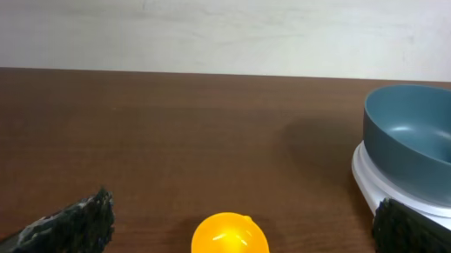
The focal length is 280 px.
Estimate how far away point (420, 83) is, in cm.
64.8
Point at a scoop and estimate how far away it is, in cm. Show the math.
Position in the image: (229, 242)
Edges: (192, 239), (266, 239)
Apparent span = 266 - 192 = 74 px
True span ≈ 6.3 cm
Distance = focal length × true span / apparent span = 280 × 6.3 / 74 = 23.8 cm
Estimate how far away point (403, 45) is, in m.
0.612
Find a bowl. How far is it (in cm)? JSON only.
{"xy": [446, 141], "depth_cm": 35.9}
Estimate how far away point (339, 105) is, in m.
0.532
